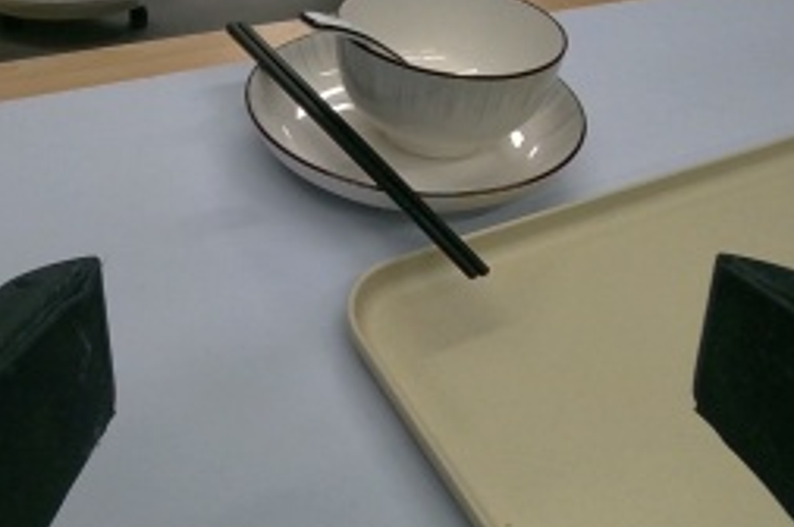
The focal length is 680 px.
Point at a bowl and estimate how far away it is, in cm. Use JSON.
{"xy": [478, 42], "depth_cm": 37.5}
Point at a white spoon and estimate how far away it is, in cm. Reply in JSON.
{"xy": [321, 20], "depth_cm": 29.3}
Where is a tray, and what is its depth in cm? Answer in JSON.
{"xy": [528, 362], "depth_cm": 26.8}
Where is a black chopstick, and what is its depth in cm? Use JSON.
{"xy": [447, 233], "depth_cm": 27.0}
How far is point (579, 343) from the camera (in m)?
0.277
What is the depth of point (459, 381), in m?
0.258
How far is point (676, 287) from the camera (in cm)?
30.6
